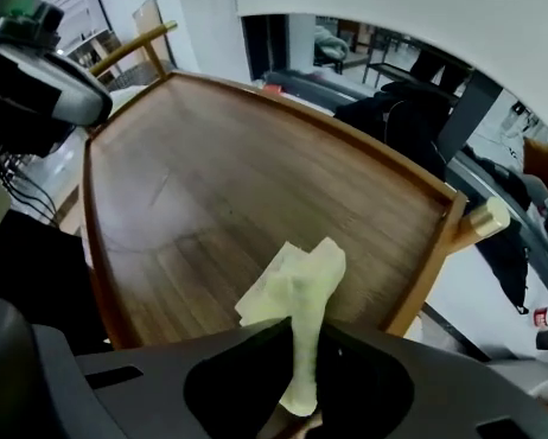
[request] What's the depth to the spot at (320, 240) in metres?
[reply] 0.130 metres
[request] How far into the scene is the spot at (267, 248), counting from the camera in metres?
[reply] 0.135 metres
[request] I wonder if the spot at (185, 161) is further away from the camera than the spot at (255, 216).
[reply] yes
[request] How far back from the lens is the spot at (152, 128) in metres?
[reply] 0.269 metres
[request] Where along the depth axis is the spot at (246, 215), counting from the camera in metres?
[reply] 0.153 metres
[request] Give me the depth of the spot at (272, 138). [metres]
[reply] 0.193 metres
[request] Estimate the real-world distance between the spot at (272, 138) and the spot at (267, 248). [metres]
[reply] 0.126 metres
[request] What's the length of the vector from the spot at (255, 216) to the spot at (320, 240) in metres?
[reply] 0.057 metres
